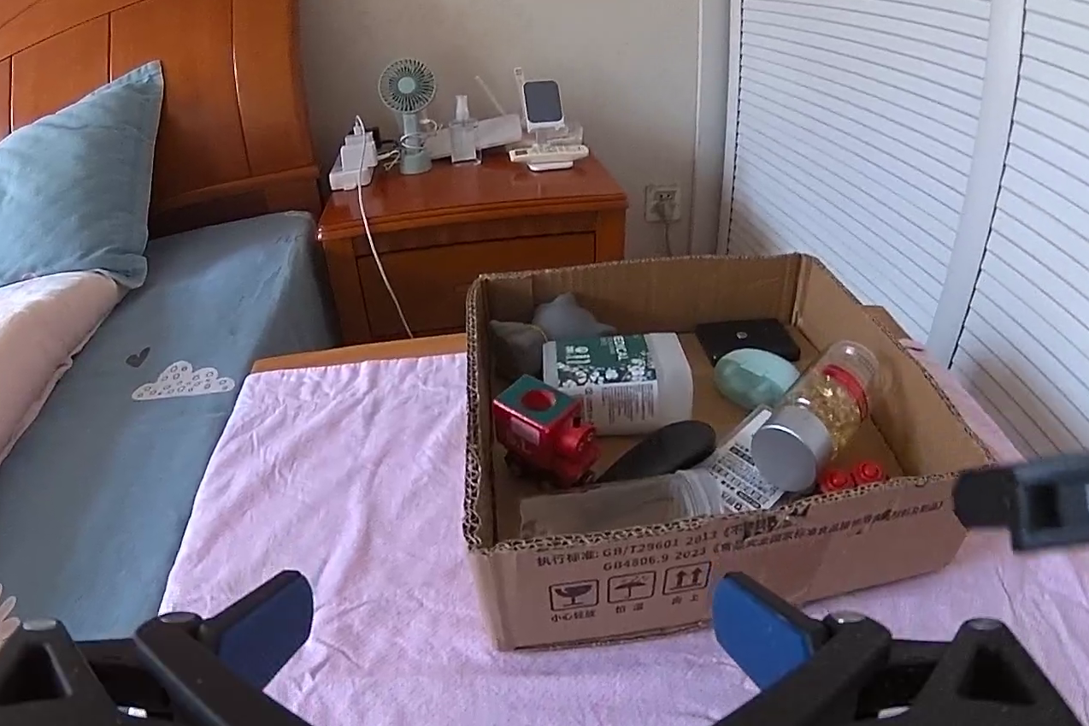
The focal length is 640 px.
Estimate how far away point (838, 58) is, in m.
0.759
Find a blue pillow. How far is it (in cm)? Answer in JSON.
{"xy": [15, 204], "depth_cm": 73.8}
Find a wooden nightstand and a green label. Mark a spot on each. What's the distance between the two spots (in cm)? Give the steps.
Wooden nightstand: pixel (468, 228), depth ≈ 92.9 cm
Green label: pixel (618, 378), depth ≈ 34.6 cm
Gap across the image ≈ 30.0 cm
Depth gap = 92.9 - 34.6 = 58.3 cm
Distance = √(gap across the image² + depth gap²) = √(30.0² + 58.3²) = 65.6 cm
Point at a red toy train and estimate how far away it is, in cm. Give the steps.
Position in the image: (545, 435)
Edges: (497, 396), (595, 461)
Size in the image = √((595 - 497)² + (461 - 396)²) = 118 px
Physical size ≈ 5.9 cm
Distance = focal length · physical size / size in the image = 640 · 5.9 / 118 = 32.0 cm
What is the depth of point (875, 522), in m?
0.248
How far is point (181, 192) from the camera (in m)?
0.995
